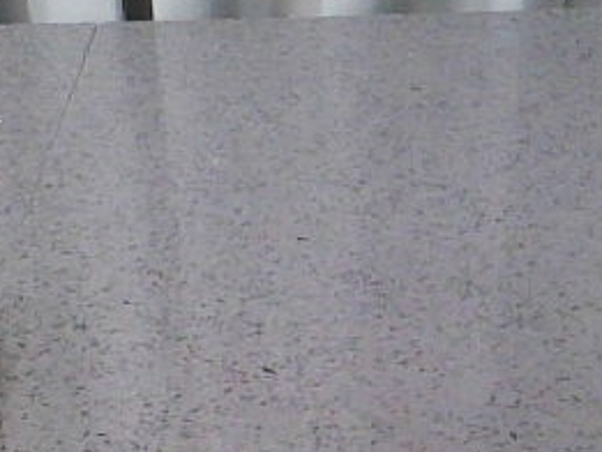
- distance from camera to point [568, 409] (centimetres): 43.1
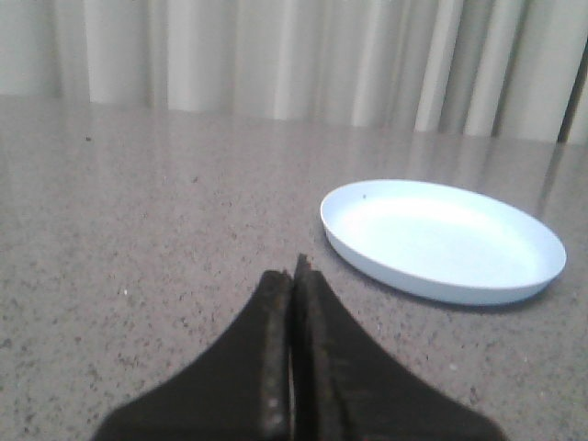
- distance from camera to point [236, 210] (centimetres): 39.6
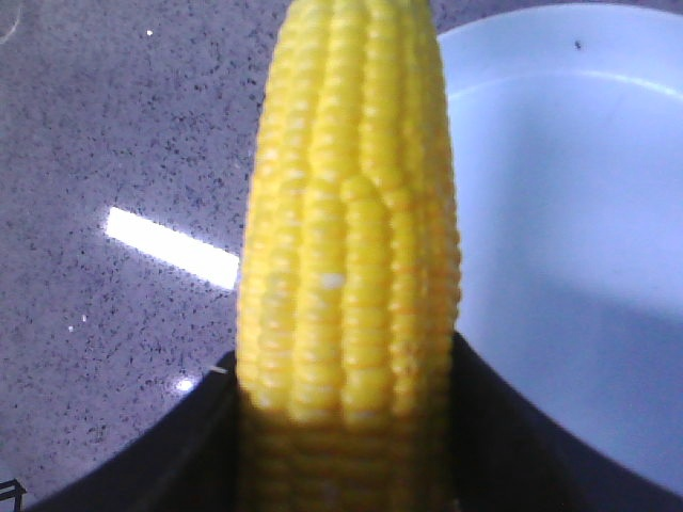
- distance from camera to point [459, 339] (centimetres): 10.4
